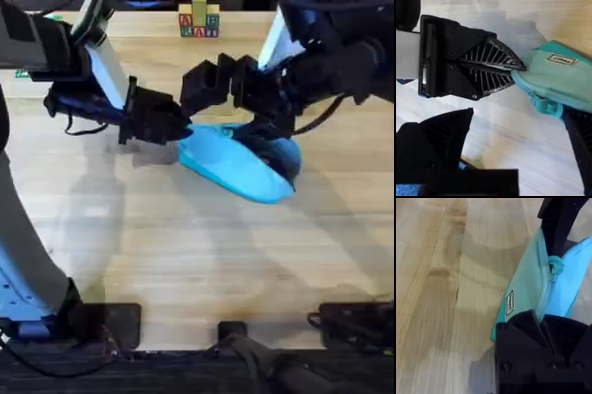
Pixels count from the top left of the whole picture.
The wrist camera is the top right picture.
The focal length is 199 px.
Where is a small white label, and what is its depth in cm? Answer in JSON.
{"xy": [560, 60], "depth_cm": 24.8}
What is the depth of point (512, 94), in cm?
36.5
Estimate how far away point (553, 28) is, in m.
0.28
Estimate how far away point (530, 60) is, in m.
0.26
